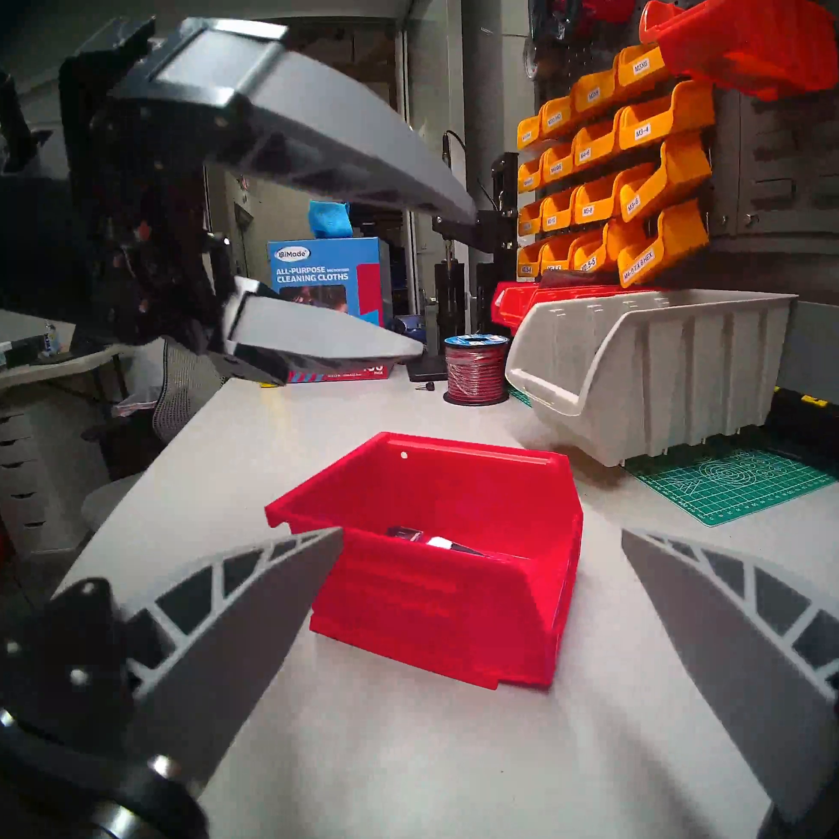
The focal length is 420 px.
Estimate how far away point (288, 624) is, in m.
0.082
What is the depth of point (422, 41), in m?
1.571
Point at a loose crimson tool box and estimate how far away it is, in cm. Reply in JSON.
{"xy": [446, 557], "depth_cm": 16.2}
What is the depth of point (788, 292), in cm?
38.1
